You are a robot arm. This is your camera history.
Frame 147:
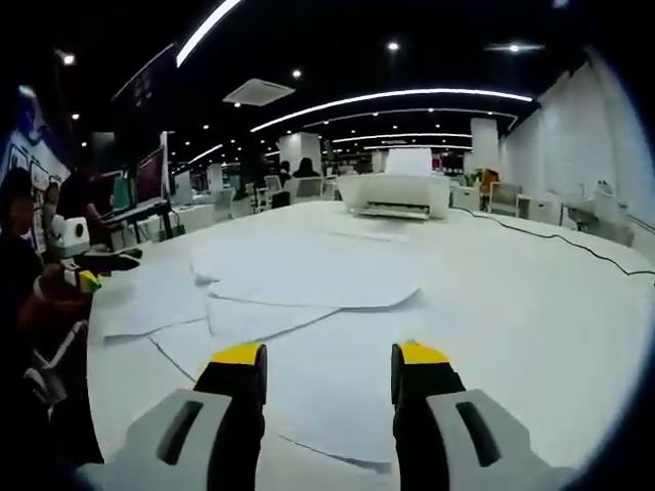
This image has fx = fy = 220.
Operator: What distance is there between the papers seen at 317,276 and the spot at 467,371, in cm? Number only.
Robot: 23.7
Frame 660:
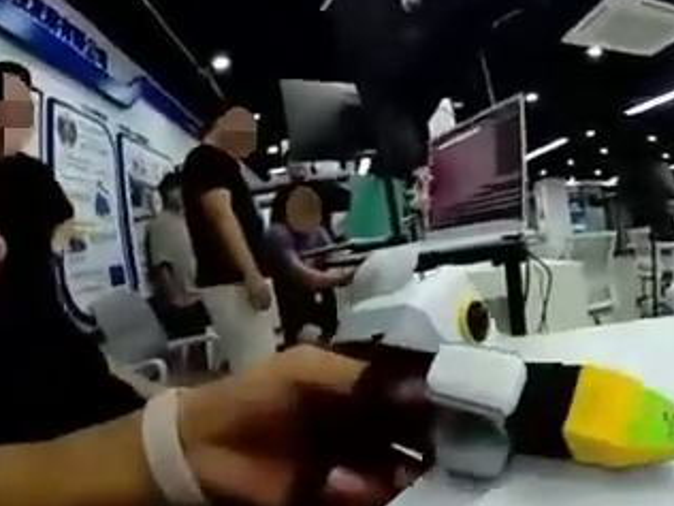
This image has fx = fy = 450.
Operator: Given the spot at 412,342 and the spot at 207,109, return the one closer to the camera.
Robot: spot at 412,342
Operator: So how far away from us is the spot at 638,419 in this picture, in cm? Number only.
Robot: 11.4
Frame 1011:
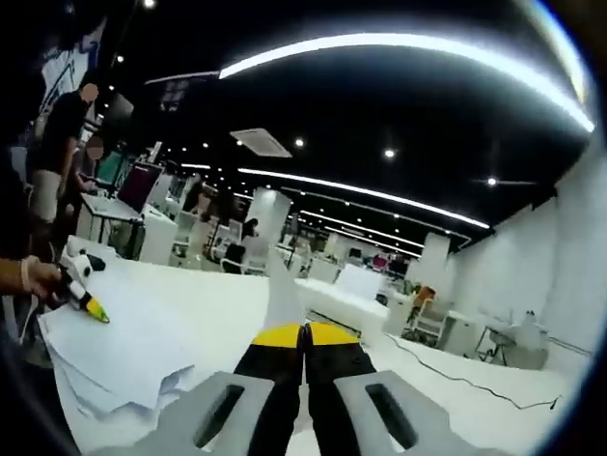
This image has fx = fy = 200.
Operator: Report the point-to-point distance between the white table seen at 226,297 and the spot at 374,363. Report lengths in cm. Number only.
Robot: 59.5
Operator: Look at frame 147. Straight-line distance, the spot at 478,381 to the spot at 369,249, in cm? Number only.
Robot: 32.3
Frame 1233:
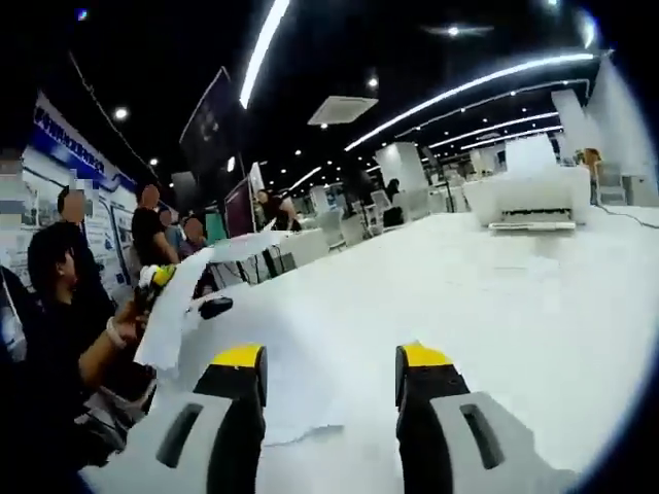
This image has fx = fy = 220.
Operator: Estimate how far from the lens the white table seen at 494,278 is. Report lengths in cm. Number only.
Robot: 26.5
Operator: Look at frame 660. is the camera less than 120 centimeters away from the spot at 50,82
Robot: Nope.
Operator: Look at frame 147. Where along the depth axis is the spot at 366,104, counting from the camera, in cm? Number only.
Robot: 430.9
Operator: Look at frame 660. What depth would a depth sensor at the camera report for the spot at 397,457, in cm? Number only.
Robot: 17.6
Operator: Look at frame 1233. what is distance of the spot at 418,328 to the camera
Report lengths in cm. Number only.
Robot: 23.2
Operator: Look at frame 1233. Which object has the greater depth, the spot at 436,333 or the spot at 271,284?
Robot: spot at 271,284
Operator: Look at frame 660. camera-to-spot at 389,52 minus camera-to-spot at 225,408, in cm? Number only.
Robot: 77.0
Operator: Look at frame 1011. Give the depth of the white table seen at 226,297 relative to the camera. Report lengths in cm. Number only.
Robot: 71.6
